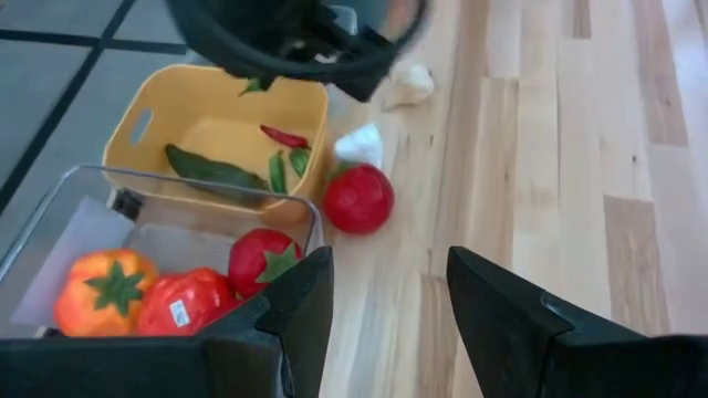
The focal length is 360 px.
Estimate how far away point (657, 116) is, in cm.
40.0
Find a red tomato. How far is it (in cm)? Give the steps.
Position in the image: (357, 205)
Endpoints: (334, 225), (384, 175)
Apparent size = √((384 − 334)² + (225 − 175)²) = 71 px
True size ≈ 6.6 cm
Distance from the camera = focal length × true size ÷ apparent size = 360 × 6.6 ÷ 71 = 33.5 cm
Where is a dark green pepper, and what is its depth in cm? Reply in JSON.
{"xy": [195, 167], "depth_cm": 38.6}
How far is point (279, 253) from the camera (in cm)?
30.0
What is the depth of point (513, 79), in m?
0.439
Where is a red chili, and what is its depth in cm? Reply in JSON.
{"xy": [293, 142], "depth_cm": 41.4}
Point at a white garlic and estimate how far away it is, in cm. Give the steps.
Position in the image: (412, 88)
Endpoints: (389, 88), (433, 80)
Apparent size = √((433 − 389)² + (88 − 80)²) = 45 px
True size ≈ 5.1 cm
Distance from the camera = focal length × true size ÷ apparent size = 360 × 5.1 ÷ 45 = 40.8 cm
